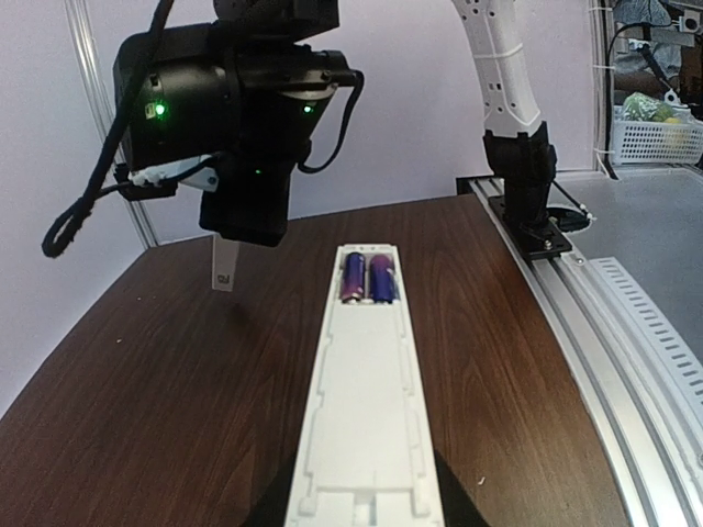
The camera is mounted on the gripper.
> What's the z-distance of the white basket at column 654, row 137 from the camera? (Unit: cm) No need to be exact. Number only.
59
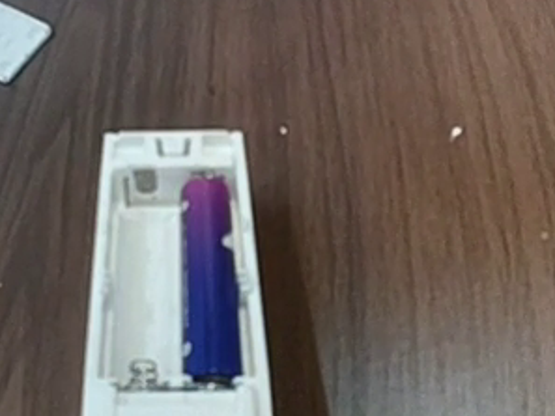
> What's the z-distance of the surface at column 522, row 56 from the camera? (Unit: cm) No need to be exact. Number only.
13
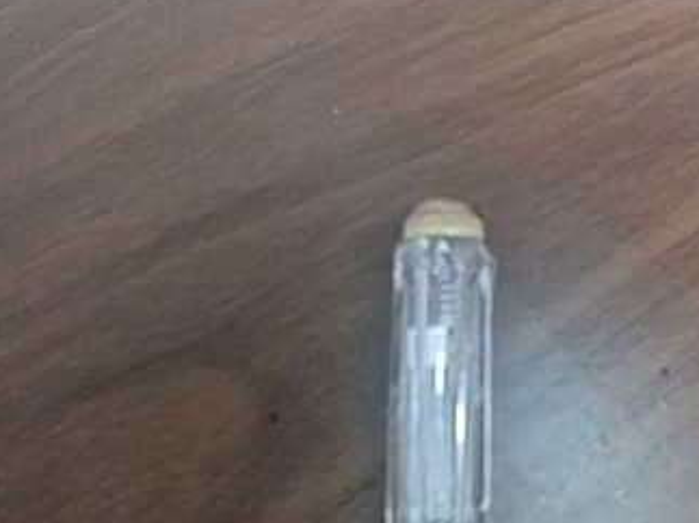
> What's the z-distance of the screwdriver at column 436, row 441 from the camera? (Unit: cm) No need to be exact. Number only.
10
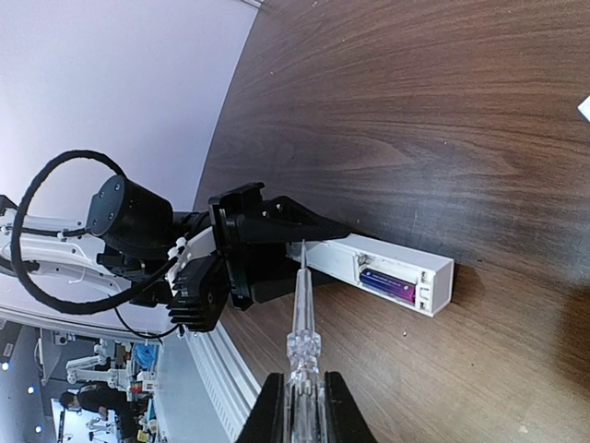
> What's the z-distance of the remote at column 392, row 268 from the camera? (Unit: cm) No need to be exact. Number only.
18
